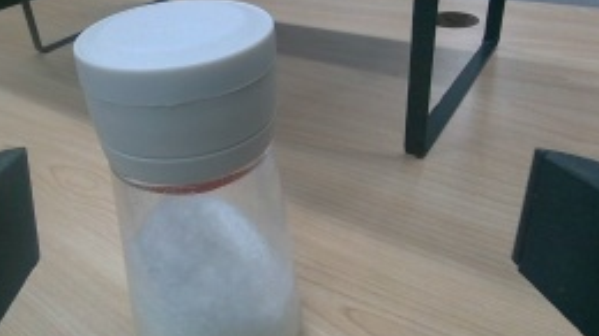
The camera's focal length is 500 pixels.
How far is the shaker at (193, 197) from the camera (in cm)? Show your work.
Real span: about 5.2 cm
Opposite edges: (119, 204), (280, 190)
Span in pixels = sqrt((280 - 119)^2 + (204 - 190)^2) = 162 px
Depth = focal length * real span / span in pixels = 500 * 5.2 / 162 = 16.0 cm
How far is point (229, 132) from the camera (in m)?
0.135
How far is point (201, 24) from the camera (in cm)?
14.3
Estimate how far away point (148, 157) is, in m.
0.137
